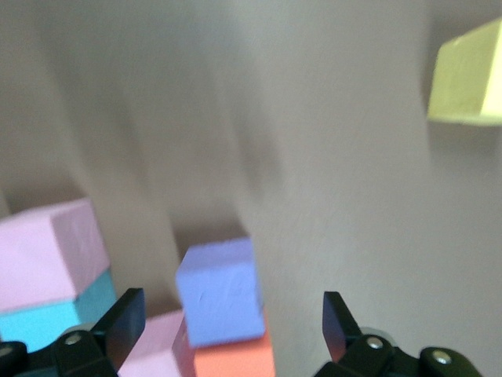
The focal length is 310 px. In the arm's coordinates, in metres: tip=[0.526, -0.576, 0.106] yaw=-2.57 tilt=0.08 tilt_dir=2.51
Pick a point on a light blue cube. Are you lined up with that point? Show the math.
Light blue cube: at (37, 326)
Going straight down, the gripper lands at: (237, 265)
Gap right in the image ≈ -0.147 m
Gap up in the image ≈ -0.041 m
Image right, in the arm's axes = (cos(yaw), sin(yaw)) = (cos(-2.57), sin(-2.57)) = (-0.841, -0.541)
Image up, in the arm's axes = (-sin(yaw), cos(yaw)) = (0.541, -0.841)
Move = gap right * image right + gap up * image up = -0.147 * (-0.841, -0.541) + (-0.041) * (0.541, -0.841) = (0.101, 0.114) m
New position = tip + move = (0.526, -0.576) + (0.101, 0.114) = (0.627, -0.462) m
Length of the move = sqrt(0.101^2 + 0.114^2) = 0.152 m
Lined up (within 0.02 m)? 0.152 >= 0.02, so no
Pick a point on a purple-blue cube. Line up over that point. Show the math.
Purple-blue cube: at (216, 276)
Going straight down, the gripper lands at: (237, 265)
Gap right in the image ≈ -0.015 m
Gap up in the image ≈ -0.006 m
Image right, in the arm's axes = (cos(yaw), sin(yaw)) = (cos(-2.57), sin(-2.57)) = (-0.841, -0.541)
Image up, in the arm's axes = (-sin(yaw), cos(yaw)) = (0.541, -0.841)
Move = gap right * image right + gap up * image up = -0.015 * (-0.841, -0.541) + (-0.006) * (0.541, -0.841) = (0.009, 0.013) m
New position = tip + move = (0.526, -0.576) + (0.009, 0.013) = (0.535, -0.563) m
Length of the move = sqrt(0.009^2 + 0.013^2) = 0.016 m
Lined up before moving (within 0.02 m)? 0.016 < 0.02, so yes
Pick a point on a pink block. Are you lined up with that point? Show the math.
Pink block: at (55, 255)
Going straight down, the gripper lands at: (237, 265)
Gap right in the image ≈ -0.128 m
Gap up in the image ≈ 0.011 m
Image right, in the arm's axes = (cos(yaw), sin(yaw)) = (cos(-2.57), sin(-2.57)) = (-0.841, -0.541)
Image up, in the arm's axes = (-sin(yaw), cos(yaw)) = (0.541, -0.841)
Move = gap right * image right + gap up * image up = -0.128 * (-0.841, -0.541) + 0.011 * (0.541, -0.841) = (0.114, 0.060) m
New position = tip + move = (0.526, -0.576) + (0.114, 0.060) = (0.640, -0.516) m
Length of the move = sqrt(0.114^2 + 0.060^2) = 0.129 m
Lined up (within 0.02 m)? 0.129 >= 0.02, so no
